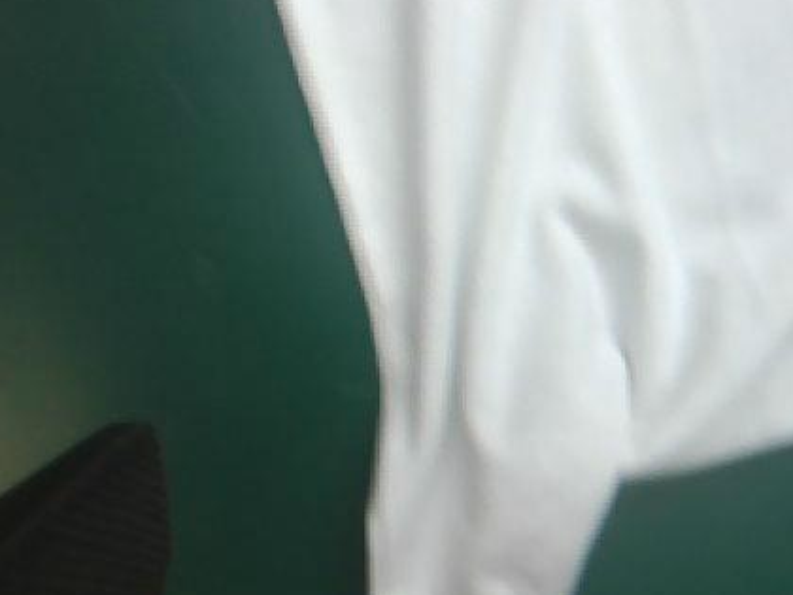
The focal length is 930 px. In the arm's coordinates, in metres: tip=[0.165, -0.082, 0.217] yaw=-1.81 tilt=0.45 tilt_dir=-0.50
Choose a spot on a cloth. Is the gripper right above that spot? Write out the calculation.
Cloth: pixel (710, 129)
Where the gripper would land: (437, 392)
Error right in the image ≈ 0.081 m
Error up in the image ≈ 0.072 m
Image right, in the arm's axes = (cos(yaw), sin(yaw)) = (cos(-1.81), sin(-1.81)) = (-0.237, -0.972)
Image up, in the arm's axes = (-sin(yaw), cos(yaw)) = (0.972, -0.237)
Move = error right × image right + error up × image up = 0.081 × (-0.237, -0.972) + 0.072 × (0.972, -0.237) = (0.051, -0.096) m
Target = tip + move = (0.165, -0.082) + (0.051, -0.096) = (0.216, -0.178) m
Length of the move = √(0.051² + (-0.096)²) = 0.109 m
Lined up (within 0.02 m)? 0.109 ≥ 0.02, so no
